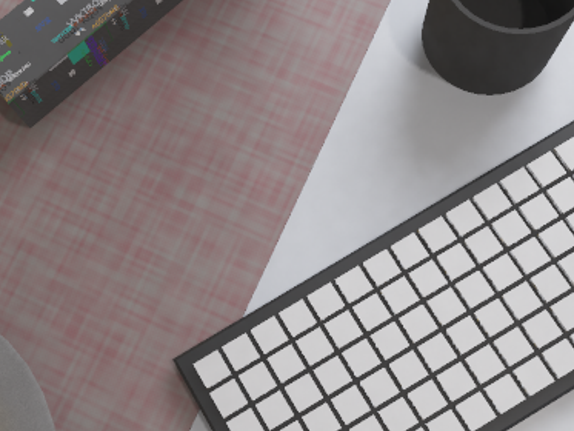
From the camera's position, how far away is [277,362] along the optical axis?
44.3 cm

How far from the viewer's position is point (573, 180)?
0.47m

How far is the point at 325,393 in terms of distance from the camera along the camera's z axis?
1.444ft

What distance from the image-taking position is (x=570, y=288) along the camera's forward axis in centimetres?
45.2

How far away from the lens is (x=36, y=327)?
0.47 m

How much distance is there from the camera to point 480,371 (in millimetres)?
438

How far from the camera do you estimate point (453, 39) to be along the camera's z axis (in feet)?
1.52

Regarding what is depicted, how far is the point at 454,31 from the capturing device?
17.94 inches

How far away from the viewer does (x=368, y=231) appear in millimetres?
482
